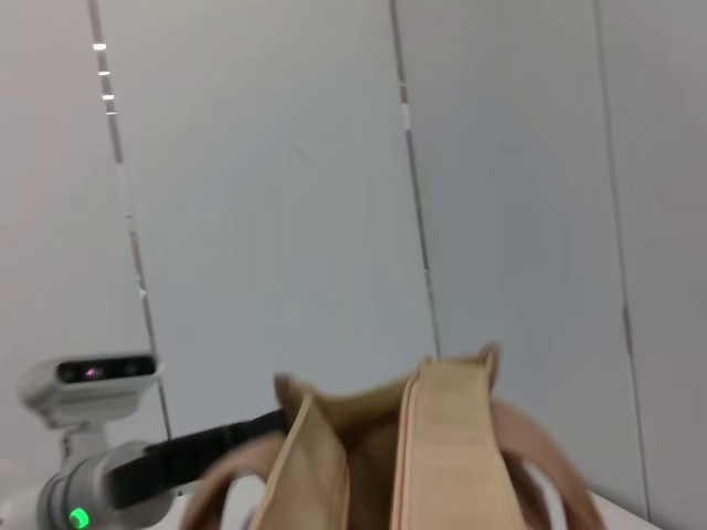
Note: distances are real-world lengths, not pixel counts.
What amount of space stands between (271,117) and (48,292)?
366mm

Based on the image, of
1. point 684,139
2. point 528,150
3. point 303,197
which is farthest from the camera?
point 303,197

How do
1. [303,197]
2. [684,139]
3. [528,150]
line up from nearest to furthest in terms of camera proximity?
[684,139], [528,150], [303,197]

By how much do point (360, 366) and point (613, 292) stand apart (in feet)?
1.398

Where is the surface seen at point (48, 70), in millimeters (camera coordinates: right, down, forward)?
(-382, -240, 824)

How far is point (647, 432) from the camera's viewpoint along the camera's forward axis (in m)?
0.646

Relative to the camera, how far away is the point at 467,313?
929mm

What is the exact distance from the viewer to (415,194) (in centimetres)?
100.2

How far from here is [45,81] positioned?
32.45 inches

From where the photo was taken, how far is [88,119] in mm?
844

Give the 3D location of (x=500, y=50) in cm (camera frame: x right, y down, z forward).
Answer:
(16.2, -25.0, 77.8)

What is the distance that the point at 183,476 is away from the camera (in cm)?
35.4

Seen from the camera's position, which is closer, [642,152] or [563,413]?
[642,152]

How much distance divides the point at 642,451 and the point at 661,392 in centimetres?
7.5

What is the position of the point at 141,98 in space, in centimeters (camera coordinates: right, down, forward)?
(-28.2, -21.6, 86.7)

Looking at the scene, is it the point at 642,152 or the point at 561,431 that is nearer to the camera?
the point at 642,152

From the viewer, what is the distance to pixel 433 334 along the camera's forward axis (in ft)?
3.347

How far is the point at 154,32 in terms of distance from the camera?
2.852ft

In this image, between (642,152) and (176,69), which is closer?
(642,152)

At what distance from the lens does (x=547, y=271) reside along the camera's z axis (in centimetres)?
74.7

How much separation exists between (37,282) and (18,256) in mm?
37

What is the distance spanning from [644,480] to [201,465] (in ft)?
1.595

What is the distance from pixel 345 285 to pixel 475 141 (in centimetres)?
27.8
